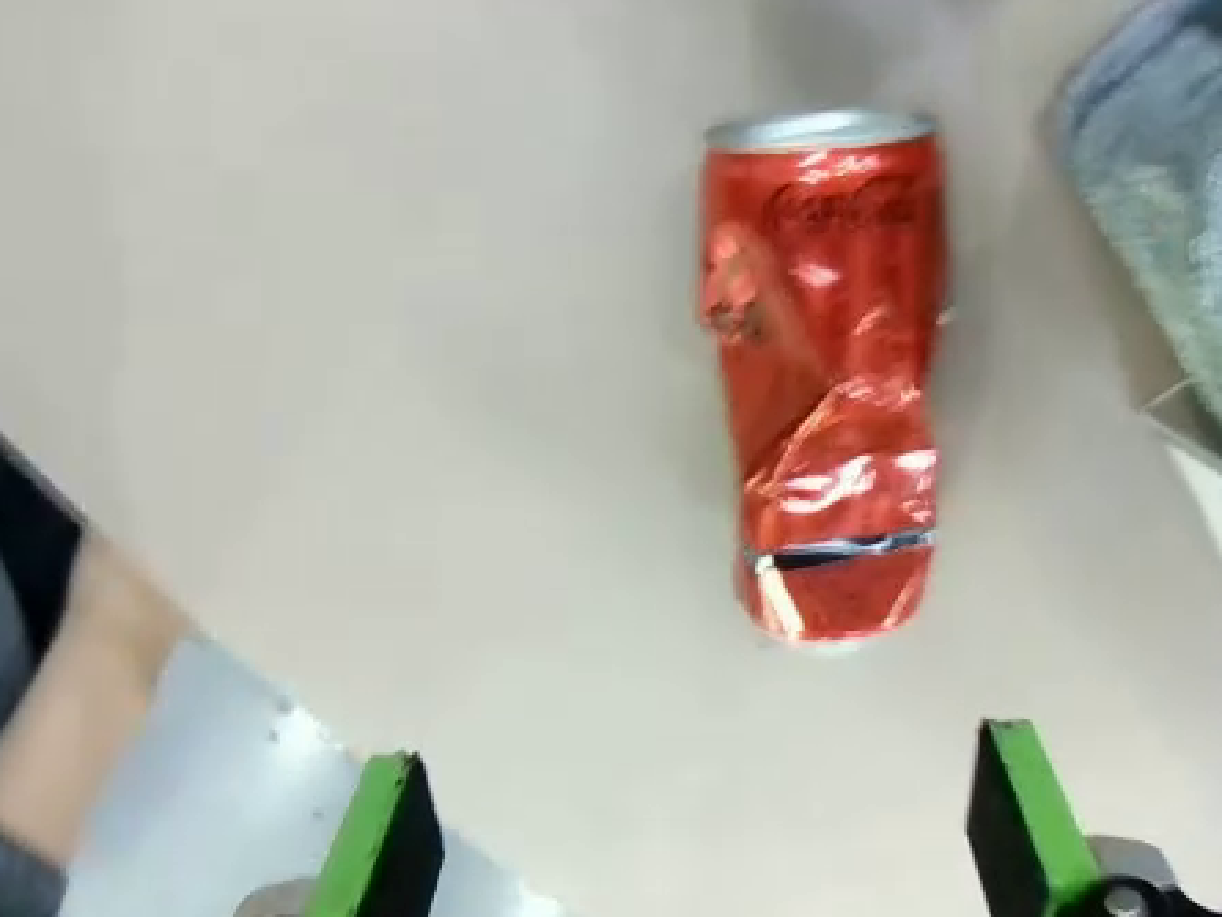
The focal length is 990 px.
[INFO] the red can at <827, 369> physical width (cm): 4.6
